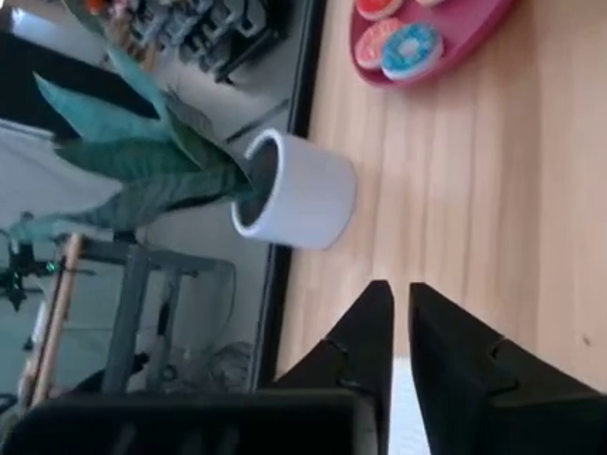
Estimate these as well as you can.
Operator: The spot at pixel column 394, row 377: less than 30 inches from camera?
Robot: Yes.
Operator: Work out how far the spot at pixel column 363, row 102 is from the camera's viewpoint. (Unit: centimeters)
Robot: 41.8 centimeters.
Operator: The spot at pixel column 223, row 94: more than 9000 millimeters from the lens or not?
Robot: No.
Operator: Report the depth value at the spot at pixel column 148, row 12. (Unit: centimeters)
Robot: 281.5 centimeters.
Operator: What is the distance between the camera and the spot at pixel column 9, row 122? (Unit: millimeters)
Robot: 3589 millimeters.
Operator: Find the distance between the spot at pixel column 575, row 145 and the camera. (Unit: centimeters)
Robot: 23.2 centimeters.
